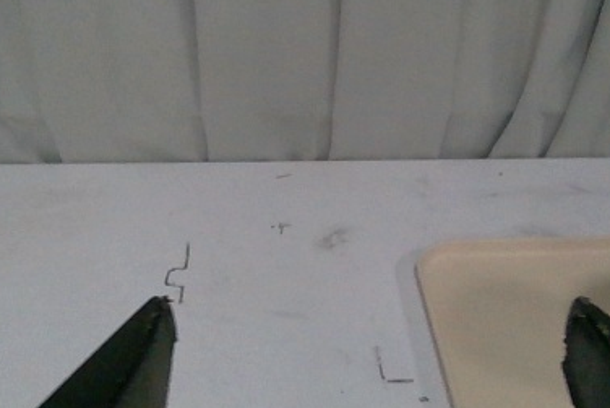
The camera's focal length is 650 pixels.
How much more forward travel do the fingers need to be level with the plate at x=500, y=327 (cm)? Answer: 25.3 cm
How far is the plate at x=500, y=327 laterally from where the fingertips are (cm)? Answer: 13.3 cm to the right
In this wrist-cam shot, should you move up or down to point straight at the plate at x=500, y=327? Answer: down
